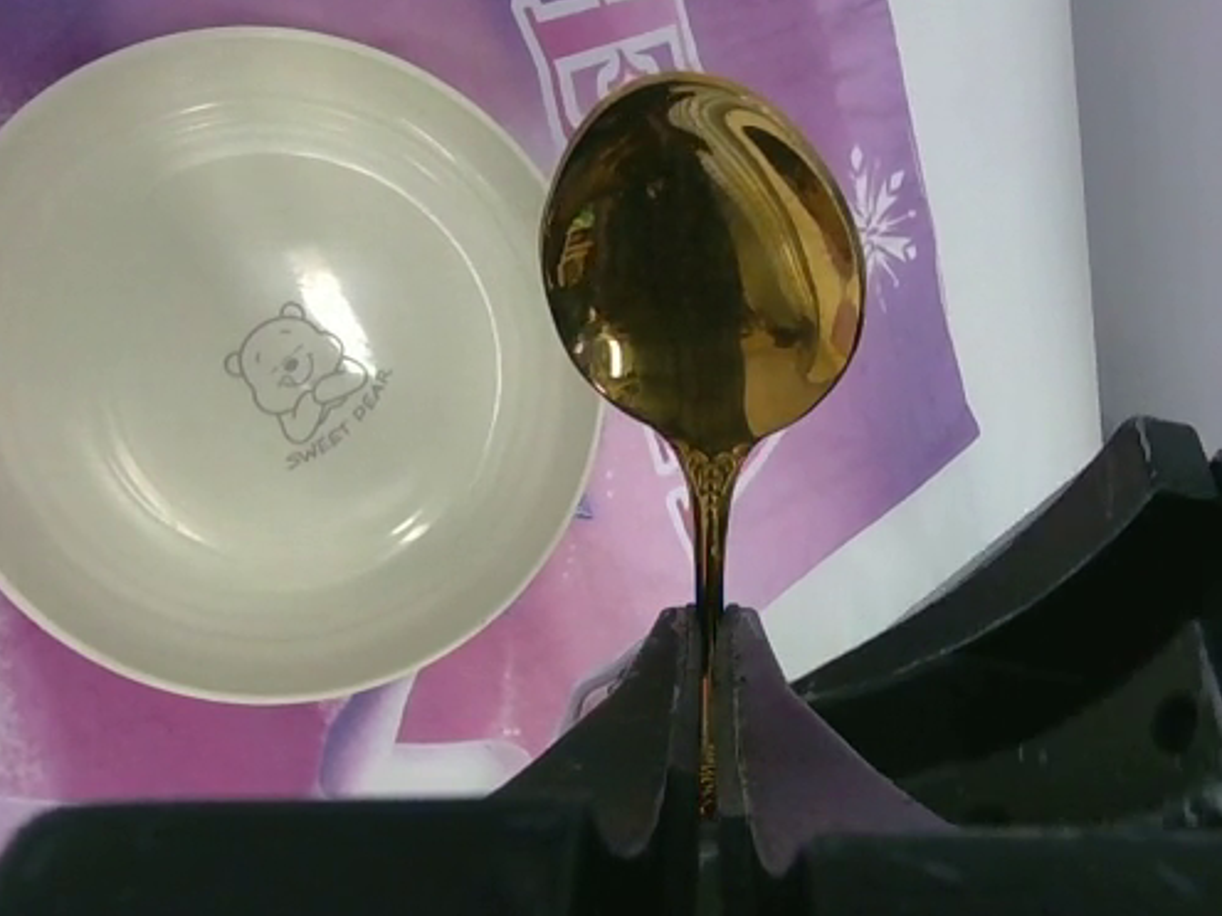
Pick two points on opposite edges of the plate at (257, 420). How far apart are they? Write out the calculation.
Real size ~ 19.4 cm
Opposite edges: (161, 41), (328, 694)
Size in pixels = sqrt((328 - 161)**2 + (694 - 41)**2) = 674 px
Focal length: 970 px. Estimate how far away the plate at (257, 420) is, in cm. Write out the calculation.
Depth = focal length * real size / size in pixels = 970 * 19.4 / 674 = 27.9 cm
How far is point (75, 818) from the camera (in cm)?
3.4
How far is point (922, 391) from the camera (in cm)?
51.3
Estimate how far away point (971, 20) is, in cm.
48.3
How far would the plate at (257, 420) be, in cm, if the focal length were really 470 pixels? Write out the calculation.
Depth = focal length * real size / size in pixels = 470 * 19.4 / 674 = 13.5 cm
